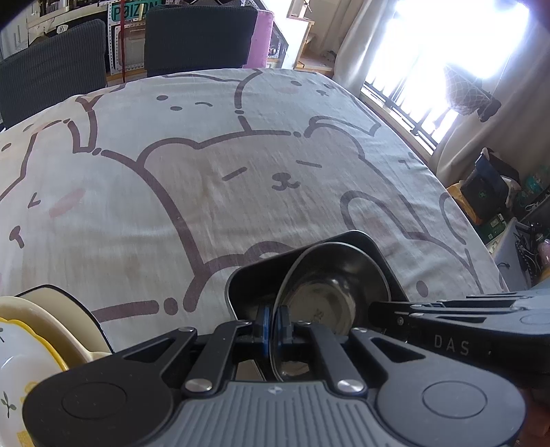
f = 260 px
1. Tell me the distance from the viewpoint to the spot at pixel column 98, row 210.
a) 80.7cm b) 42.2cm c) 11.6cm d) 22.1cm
d
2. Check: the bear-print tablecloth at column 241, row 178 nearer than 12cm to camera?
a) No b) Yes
a
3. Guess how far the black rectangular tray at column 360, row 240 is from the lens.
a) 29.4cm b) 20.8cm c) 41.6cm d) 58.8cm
b
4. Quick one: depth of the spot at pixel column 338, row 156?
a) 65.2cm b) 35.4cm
b
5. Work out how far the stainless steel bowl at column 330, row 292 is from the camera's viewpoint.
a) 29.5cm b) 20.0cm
b
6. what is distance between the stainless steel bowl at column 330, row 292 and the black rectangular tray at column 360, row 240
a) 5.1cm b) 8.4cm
a
